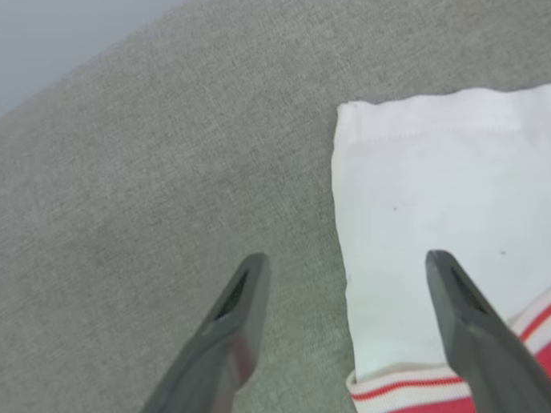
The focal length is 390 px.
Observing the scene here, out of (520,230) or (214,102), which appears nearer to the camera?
(520,230)

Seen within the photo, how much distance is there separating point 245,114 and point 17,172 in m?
0.139

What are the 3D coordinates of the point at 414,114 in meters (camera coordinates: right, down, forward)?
(0.064, -0.044, 0.174)

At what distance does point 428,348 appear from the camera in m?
0.155

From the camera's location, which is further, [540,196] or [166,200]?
[166,200]

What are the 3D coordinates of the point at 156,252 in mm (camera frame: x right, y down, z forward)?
(-59, 23, 210)

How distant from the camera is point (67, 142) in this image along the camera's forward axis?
0.787ft

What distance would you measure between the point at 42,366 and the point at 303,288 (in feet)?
0.474

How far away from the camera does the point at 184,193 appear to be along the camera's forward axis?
0.210m

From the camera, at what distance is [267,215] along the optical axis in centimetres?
19.4

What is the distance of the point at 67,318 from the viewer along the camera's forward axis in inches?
8.75

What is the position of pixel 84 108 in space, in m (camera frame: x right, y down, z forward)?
(-0.106, -0.056, 0.241)

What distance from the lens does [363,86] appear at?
7.38 inches

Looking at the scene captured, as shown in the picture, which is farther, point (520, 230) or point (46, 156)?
point (46, 156)

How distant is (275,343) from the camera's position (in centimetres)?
18.5

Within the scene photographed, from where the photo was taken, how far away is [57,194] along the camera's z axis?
0.236 m

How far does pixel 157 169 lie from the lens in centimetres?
21.7

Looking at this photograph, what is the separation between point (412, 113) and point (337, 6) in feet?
0.246

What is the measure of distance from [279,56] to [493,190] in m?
0.127

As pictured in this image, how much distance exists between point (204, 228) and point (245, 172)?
34 millimetres

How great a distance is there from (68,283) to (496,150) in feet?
0.731
